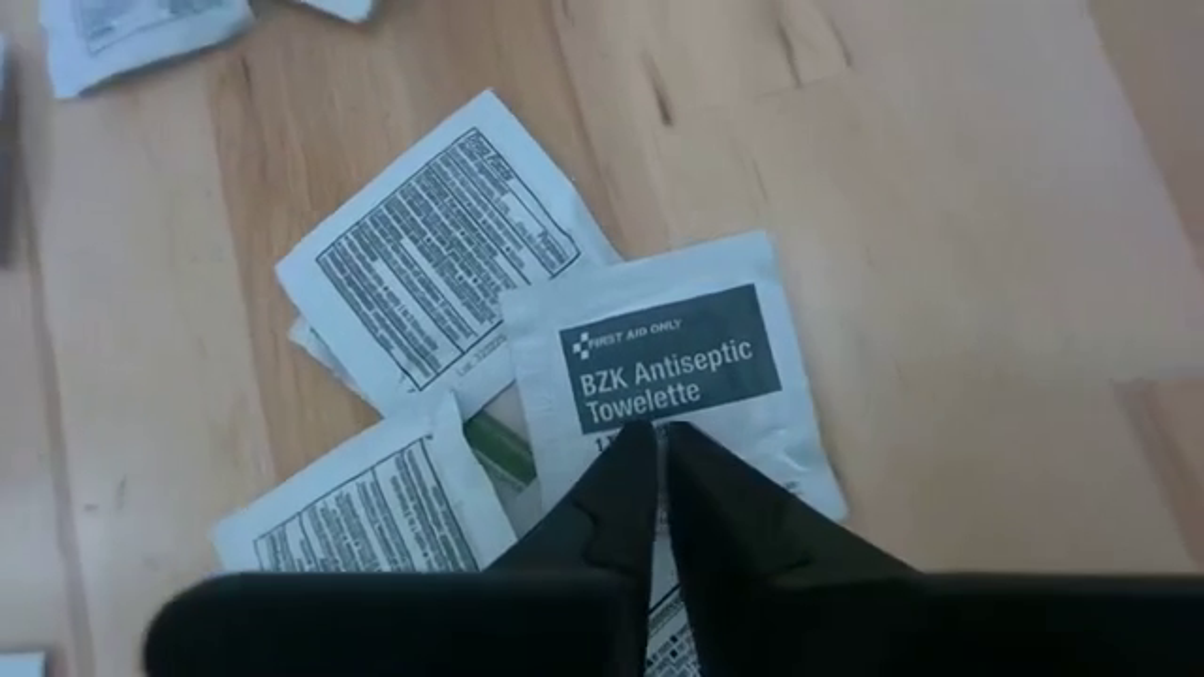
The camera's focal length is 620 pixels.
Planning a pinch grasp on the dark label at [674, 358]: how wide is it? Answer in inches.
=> ~0.8 inches.
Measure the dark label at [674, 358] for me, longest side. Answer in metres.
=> ~0.036 metres.
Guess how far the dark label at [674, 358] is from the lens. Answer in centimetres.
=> ~11.1 centimetres.
